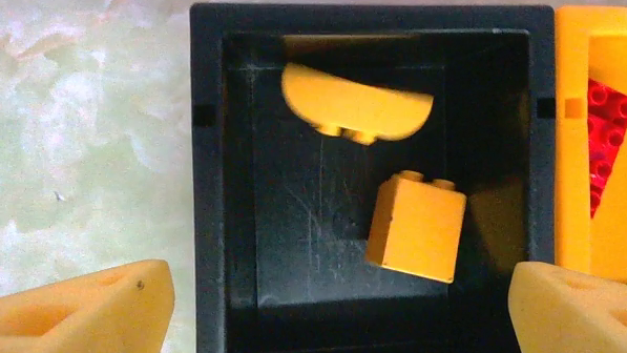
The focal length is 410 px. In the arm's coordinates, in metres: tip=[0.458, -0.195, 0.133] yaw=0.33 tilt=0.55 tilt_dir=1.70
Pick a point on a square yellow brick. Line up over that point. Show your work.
Square yellow brick: pixel (419, 227)
Spot straight below the gripper: (314, 192)
Error right in the picture ≈ 0.044 m
Error up in the picture ≈ -0.012 m
Picture right, in the arm's axes = (cos(yaw), sin(yaw)) = (cos(0.33), sin(0.33)) = (0.946, 0.324)
Picture up, in the arm's axes = (-sin(yaw), cos(yaw)) = (-0.324, 0.946)
Move = error right × picture right + error up × picture up = 0.044 × (0.946, 0.324) + (-0.012) × (-0.324, 0.946) = (0.046, 0.003) m
Target = tip + move = (0.458, -0.195) + (0.046, 0.003) = (0.504, -0.192) m
Length of the move = √(0.046² + 0.003²) = 0.046 m
Lined up before the move (within 0.02 m)? 0.046 ≥ 0.02, so no
